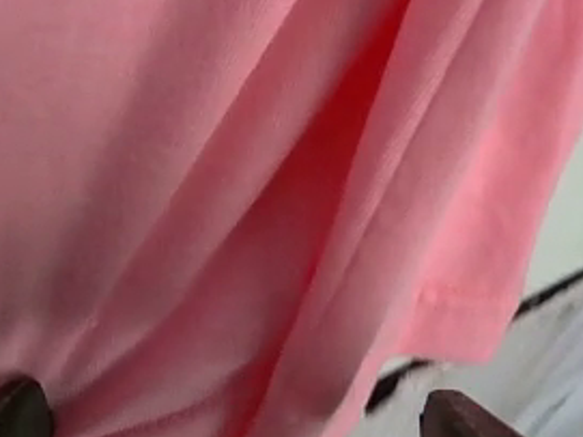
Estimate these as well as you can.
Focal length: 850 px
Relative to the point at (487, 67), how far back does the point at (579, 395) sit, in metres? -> 0.334 meters
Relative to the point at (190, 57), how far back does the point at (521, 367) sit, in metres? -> 0.215 meters
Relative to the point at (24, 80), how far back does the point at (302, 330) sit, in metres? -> 0.055 meters
